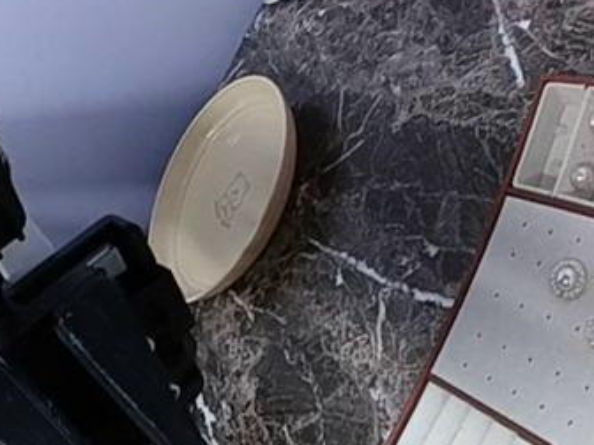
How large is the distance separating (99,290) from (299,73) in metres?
0.37

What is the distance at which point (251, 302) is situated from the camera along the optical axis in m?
0.44

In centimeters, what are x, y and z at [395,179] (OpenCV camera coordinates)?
(5.9, -2.6, 36.4)

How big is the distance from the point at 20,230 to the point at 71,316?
2.8cm

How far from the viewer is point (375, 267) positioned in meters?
0.35

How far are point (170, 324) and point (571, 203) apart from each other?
0.17 m

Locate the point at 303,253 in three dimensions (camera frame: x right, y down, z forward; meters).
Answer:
(0.004, 0.021, 0.409)

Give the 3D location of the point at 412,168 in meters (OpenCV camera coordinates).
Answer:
(0.069, -0.032, 0.355)

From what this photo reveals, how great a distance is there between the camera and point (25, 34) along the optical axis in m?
0.55

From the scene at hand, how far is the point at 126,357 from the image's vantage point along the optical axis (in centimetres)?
14.6

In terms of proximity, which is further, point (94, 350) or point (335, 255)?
point (335, 255)

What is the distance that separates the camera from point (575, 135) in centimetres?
24.8

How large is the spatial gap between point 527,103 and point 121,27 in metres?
0.44

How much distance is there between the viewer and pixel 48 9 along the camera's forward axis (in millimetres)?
551

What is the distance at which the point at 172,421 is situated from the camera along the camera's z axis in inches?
5.33

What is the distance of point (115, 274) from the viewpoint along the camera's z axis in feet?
0.61

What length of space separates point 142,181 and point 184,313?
1.587ft

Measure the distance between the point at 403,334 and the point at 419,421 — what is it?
0.204ft

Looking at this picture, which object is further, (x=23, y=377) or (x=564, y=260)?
(x=564, y=260)

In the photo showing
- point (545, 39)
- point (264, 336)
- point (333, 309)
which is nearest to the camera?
point (545, 39)

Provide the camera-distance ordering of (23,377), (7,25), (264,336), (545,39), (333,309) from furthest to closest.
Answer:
(7,25), (264,336), (333,309), (545,39), (23,377)

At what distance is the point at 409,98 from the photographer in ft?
1.24
